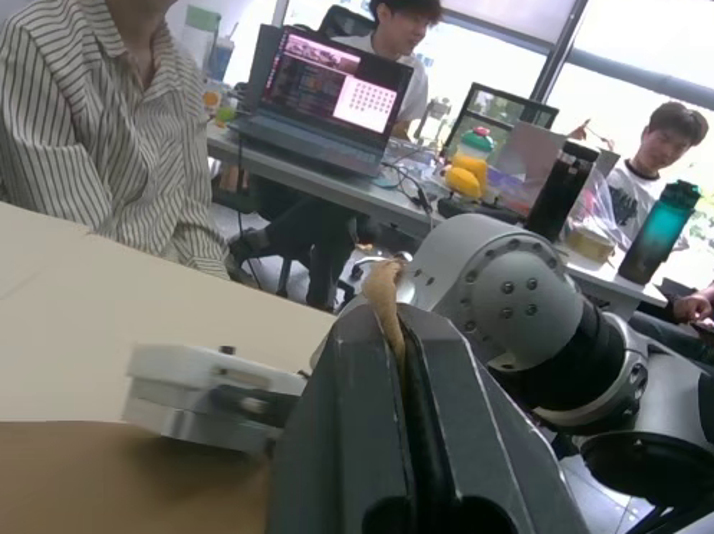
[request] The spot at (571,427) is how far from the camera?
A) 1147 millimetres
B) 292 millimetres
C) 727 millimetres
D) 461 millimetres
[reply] B
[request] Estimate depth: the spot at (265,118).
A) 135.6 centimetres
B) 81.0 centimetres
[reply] A
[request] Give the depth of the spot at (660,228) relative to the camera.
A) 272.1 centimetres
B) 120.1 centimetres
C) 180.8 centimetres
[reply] B
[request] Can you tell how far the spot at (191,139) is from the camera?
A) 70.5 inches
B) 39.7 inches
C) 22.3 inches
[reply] B
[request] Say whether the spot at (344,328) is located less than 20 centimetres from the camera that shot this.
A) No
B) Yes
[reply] B
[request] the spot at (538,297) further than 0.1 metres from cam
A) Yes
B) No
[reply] A
